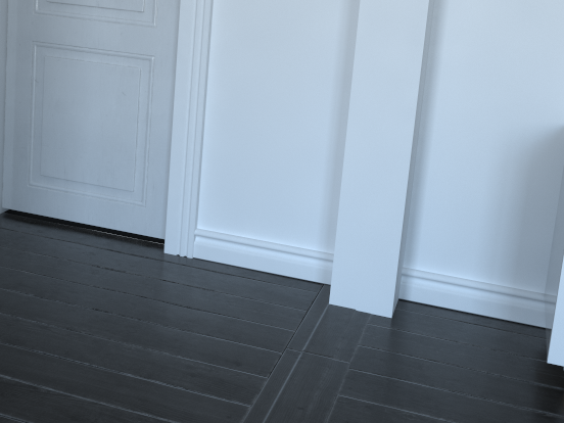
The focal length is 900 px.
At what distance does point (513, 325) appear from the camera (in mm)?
3316

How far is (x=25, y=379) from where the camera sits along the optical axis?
2594 millimetres

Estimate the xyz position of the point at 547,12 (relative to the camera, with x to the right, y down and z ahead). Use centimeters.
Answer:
(88, -66, 303)

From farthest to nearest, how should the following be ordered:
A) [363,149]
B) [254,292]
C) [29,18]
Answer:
[29,18] > [254,292] > [363,149]

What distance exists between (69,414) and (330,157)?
1388mm

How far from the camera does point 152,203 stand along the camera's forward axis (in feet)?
12.0

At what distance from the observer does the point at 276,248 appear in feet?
11.5

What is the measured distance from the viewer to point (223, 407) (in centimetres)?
258

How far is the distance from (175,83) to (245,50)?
0.31 m

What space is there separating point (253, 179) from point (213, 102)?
0.33m

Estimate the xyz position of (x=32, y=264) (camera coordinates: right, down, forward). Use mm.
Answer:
(-941, 200, 3378)

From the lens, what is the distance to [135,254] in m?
3.57

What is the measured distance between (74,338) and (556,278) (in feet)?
4.89

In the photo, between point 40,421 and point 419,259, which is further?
point 419,259

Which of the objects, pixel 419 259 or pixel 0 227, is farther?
pixel 0 227

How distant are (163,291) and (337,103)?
0.93m

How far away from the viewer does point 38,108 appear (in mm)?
3690

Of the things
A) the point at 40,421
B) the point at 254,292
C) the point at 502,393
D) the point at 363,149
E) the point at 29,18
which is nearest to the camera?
the point at 40,421

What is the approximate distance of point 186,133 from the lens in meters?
3.46

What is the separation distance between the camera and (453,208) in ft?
10.8

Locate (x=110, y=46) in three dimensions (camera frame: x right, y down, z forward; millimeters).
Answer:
(-684, -657, 3518)

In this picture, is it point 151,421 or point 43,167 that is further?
point 43,167

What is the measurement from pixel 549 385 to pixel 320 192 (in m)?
1.02
